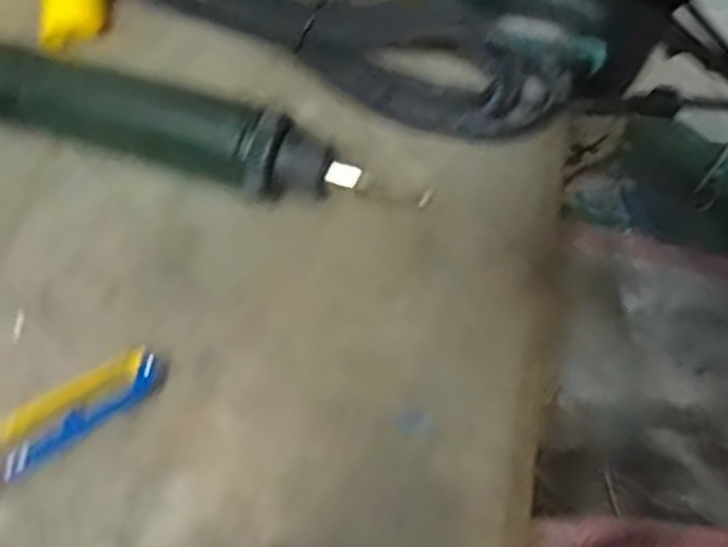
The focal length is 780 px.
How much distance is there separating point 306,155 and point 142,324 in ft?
0.334

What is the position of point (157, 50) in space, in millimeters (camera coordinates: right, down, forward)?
(-110, -119, 407)

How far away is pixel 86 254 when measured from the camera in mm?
336

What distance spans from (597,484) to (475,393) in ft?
2.999

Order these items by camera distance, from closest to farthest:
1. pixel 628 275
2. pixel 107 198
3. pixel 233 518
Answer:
pixel 233 518 → pixel 107 198 → pixel 628 275

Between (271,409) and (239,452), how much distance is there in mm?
21

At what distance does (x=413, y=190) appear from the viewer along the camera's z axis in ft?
1.201

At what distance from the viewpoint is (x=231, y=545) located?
27.9 cm

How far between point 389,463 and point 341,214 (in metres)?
0.111

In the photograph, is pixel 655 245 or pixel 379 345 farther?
pixel 655 245

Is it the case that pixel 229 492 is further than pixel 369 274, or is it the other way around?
pixel 369 274

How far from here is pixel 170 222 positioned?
0.342 metres

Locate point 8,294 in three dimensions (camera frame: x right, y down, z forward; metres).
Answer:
(-0.151, 0.009, 0.324)

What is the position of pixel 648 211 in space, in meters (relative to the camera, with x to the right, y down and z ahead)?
(0.504, -0.112, 1.440)

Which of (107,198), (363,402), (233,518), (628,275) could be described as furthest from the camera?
(628,275)

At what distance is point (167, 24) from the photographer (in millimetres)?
413

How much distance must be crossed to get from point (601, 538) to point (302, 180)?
315 millimetres

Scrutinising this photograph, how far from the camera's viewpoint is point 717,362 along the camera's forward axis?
1.298 m

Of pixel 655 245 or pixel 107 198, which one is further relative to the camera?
pixel 655 245

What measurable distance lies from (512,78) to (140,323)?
21.3 centimetres

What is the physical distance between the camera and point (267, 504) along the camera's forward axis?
11.32 inches

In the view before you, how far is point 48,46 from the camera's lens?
397 mm

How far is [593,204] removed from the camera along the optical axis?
1.420 m
